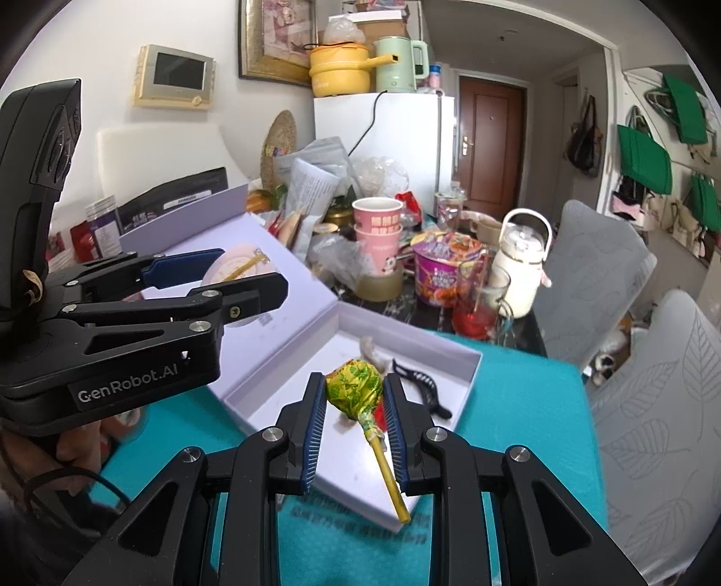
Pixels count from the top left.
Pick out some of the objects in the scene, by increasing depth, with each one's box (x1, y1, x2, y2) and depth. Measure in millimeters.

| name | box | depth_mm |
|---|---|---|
| lavender box | [165, 214, 482, 531] | 315 |
| black hair clip | [392, 359, 452, 420] | 321 |
| clear glass mug | [452, 248, 513, 344] | 387 |
| white insulated kettle | [493, 208, 552, 319] | 390 |
| pink paper cup | [352, 197, 404, 233] | 431 |
| pink paper cup | [355, 225, 402, 276] | 470 |
| clear glass mug | [435, 193, 465, 232] | 709 |
| white refrigerator | [314, 93, 456, 213] | 792 |

